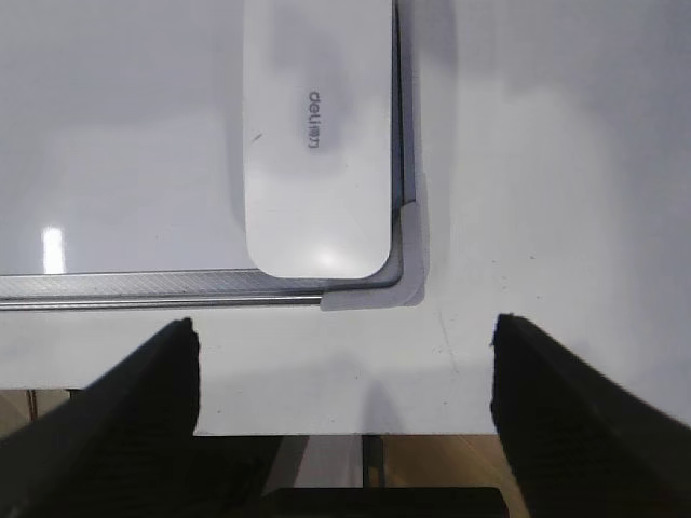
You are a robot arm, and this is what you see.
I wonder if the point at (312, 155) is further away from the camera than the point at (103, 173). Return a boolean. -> False
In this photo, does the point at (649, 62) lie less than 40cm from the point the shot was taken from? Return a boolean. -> True
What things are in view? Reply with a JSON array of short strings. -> ["white deli eraser", "framed whiteboard", "white tabletop", "black gripper fingers"]
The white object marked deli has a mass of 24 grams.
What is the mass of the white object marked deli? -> Its mass is 24 grams.
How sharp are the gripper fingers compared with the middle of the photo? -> Blurrier than the middle
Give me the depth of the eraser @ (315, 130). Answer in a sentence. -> The camera depth at the eraser @ (315, 130) is 21.5cm.
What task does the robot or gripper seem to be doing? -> Probably picking up a whiteboard eraser
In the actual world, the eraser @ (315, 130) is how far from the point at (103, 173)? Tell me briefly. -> Straight-line distance, the eraser @ (315, 130) to the point at (103, 173): 11.6cm.
